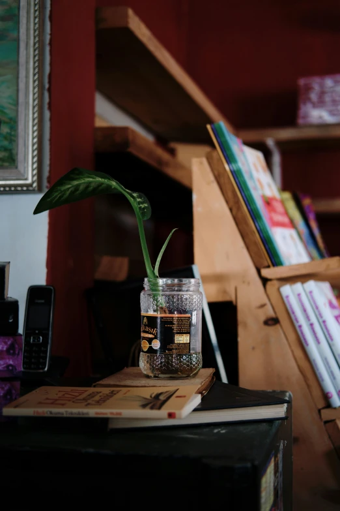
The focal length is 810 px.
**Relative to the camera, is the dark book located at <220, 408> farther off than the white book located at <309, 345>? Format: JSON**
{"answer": false}

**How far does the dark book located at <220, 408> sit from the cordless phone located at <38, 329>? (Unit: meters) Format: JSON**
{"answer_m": 0.36}

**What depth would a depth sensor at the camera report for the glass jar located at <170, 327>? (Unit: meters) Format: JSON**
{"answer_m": 1.09}

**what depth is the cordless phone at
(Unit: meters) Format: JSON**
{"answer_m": 1.22}

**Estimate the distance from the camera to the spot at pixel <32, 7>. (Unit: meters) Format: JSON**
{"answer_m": 1.36}

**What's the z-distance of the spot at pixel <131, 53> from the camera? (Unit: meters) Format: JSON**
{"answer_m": 1.68}

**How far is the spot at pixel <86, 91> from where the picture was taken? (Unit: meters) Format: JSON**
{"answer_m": 1.56}

